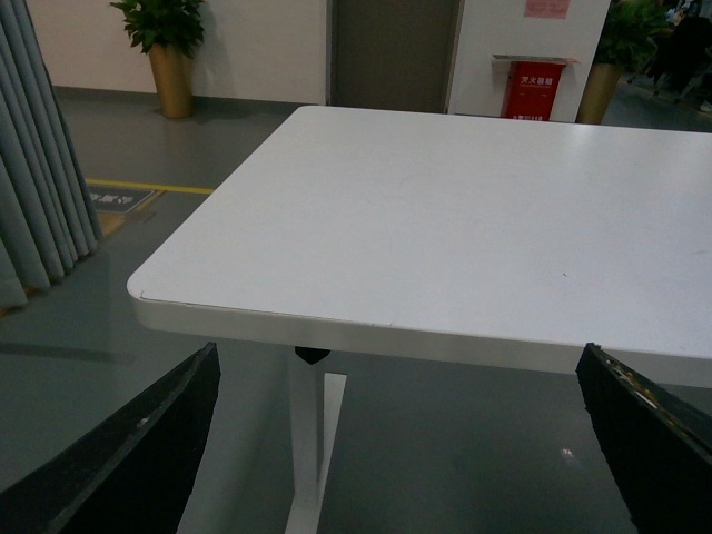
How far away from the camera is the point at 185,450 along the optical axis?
0.085 m

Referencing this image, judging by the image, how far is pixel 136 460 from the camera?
69 mm

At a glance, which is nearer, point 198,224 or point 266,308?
point 266,308

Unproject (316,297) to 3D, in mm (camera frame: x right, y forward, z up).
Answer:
(-27, 301, -16)

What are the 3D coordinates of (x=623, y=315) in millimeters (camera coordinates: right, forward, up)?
(184, 302, -29)

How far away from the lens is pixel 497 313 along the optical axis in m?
0.297

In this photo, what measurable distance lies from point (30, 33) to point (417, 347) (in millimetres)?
1590

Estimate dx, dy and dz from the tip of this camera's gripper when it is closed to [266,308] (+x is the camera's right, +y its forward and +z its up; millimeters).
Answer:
(-67, 185, -1)

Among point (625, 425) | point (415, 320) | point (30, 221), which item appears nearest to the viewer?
point (625, 425)

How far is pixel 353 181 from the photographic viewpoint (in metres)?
0.497

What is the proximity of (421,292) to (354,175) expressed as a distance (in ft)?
0.795

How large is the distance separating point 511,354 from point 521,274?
86mm

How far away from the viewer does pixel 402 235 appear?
1.281 ft

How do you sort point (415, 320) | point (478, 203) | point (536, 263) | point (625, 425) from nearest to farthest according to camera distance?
point (625, 425) → point (415, 320) → point (536, 263) → point (478, 203)

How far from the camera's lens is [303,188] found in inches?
18.70

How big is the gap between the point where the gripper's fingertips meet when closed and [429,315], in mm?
193

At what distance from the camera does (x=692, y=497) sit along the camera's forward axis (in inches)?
2.78

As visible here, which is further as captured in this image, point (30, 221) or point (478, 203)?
point (30, 221)

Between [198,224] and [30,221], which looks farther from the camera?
[30,221]

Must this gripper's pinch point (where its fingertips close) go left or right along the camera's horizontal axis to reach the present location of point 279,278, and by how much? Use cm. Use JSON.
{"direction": "left", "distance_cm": 6.4}

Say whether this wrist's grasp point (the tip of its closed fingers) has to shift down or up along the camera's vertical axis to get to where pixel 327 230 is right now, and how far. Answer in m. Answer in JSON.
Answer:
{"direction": "up", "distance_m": 0.059}

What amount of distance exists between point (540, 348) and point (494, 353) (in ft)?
0.091

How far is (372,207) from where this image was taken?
0.439 metres

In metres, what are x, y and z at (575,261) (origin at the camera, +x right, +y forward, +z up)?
(0.182, 0.365, 0.010)

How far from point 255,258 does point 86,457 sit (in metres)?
0.282

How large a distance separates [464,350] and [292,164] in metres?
0.349

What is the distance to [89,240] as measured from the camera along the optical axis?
1.702 meters
